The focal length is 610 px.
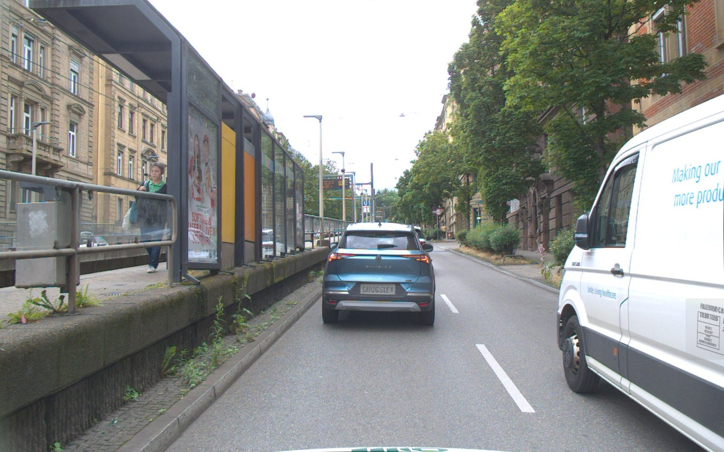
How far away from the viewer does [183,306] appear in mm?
5668

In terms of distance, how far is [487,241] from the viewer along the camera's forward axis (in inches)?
1082

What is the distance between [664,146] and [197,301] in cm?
439

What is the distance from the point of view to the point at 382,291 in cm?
859

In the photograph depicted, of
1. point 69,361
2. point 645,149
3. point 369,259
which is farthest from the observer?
point 369,259

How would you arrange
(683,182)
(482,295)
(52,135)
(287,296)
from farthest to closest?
(52,135), (482,295), (287,296), (683,182)

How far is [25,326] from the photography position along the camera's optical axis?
148 inches

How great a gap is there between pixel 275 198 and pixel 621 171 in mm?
7326

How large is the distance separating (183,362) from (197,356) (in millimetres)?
429

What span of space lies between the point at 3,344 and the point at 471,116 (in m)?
23.6

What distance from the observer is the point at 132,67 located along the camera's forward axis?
861cm

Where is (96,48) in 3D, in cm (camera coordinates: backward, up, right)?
(-786, 214, -351)

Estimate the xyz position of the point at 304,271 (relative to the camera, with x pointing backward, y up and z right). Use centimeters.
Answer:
(-1405, -107, -147)

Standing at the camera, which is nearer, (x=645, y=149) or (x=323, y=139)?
(x=645, y=149)

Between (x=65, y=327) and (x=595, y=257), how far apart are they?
4272 mm

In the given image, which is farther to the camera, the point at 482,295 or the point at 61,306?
the point at 482,295

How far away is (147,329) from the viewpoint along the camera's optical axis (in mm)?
4858

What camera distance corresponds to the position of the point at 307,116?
20.0 meters

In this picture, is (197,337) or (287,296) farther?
(287,296)

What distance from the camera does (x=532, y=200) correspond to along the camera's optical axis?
33209mm

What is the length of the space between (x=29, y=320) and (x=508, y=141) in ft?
84.2

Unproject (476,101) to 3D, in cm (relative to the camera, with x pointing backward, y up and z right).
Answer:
(-2519, 477, 448)

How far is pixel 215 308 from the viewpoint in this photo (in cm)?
667
